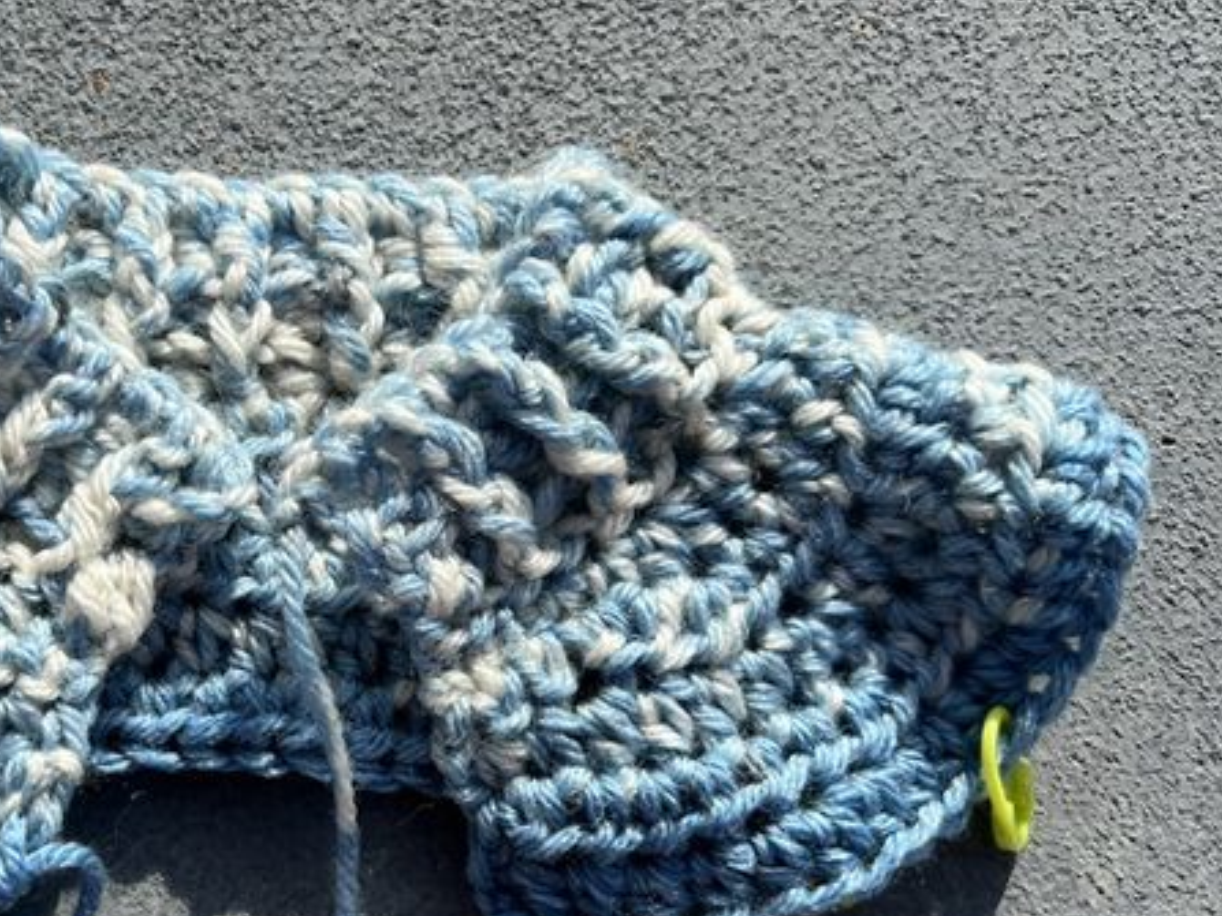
camera depth of the yellow stitch marker located at x=1007, y=797: 36.0 cm
length (the yellow stitch marker located at x=1007, y=797): 2.1 cm
the crocheted garment piece located at x=236, y=468 camera distance: 35.1 cm
point-to-point distance the yellow stitch marker located at x=1007, y=797–the crocheted garment piece located at x=236, y=468: 12.0 cm
